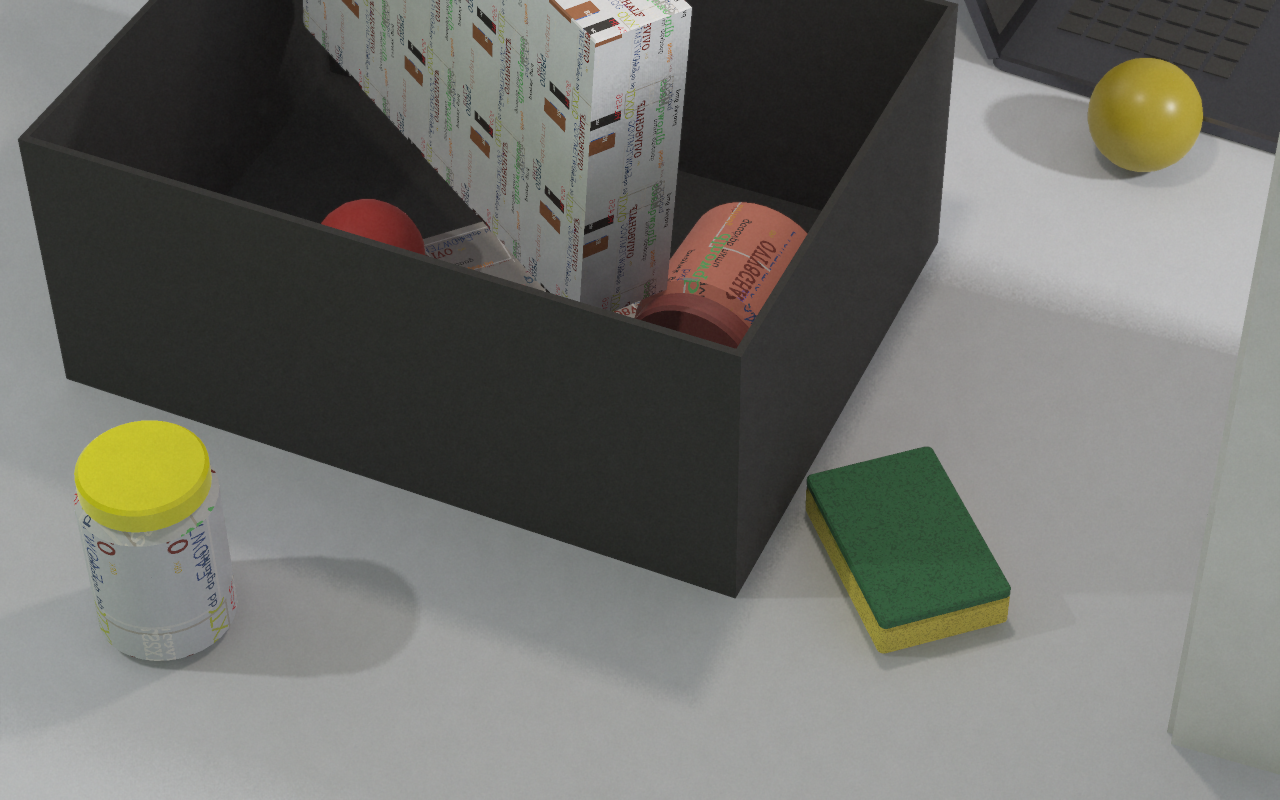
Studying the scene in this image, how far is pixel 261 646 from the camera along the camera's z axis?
1.459 metres

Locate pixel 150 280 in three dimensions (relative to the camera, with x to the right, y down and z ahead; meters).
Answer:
(-0.255, -0.062, 1.510)

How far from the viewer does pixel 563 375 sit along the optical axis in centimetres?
142.2

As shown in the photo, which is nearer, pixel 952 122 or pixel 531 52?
pixel 531 52

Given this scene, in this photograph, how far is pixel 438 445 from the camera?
1499 mm

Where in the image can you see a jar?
(154, 540)

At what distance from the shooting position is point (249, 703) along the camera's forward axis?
1.432 meters

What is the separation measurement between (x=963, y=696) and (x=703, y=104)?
0.417 m

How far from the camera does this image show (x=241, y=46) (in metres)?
1.669

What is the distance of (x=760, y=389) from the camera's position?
1.408m

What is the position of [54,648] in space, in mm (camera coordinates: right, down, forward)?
(-294, 125, 1459)

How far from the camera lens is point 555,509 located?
1.493m

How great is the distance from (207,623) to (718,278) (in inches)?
12.50

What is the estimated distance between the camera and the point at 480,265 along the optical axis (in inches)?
64.60

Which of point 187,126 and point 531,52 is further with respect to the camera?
point 187,126

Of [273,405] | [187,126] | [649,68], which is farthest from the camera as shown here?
[187,126]

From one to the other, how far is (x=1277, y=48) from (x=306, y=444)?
66.1cm

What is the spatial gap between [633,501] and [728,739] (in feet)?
0.435
